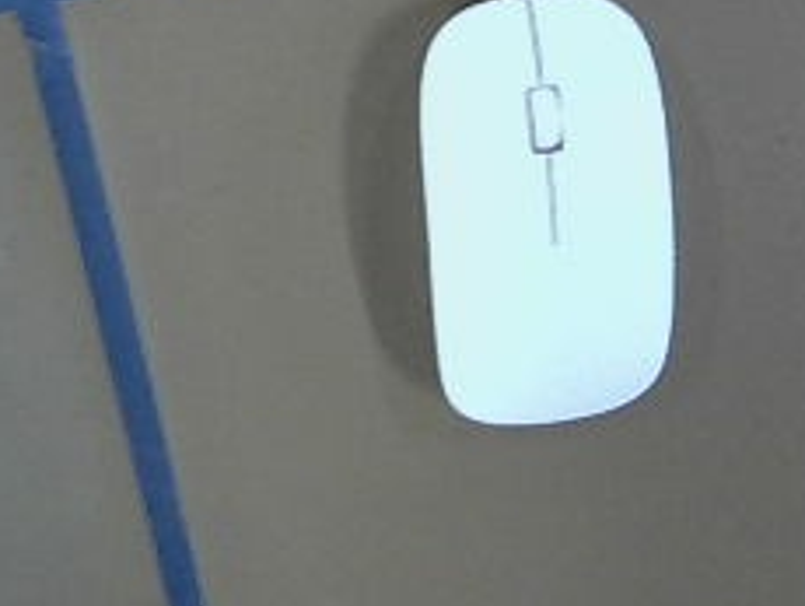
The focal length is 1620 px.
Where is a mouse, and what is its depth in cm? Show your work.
Location: (540, 82)
Edges: (425, 214), (669, 198)
Apparent span = sqrt((669 - 425)^2 + (214 - 198)^2) = 245 px
Actual span ≈ 5.9 cm
Depth = focal length * actual span / apparent span = 1620 * 5.9 / 245 = 39.0 cm
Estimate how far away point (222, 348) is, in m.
0.416
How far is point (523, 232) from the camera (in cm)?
39.2
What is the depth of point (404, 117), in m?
0.398
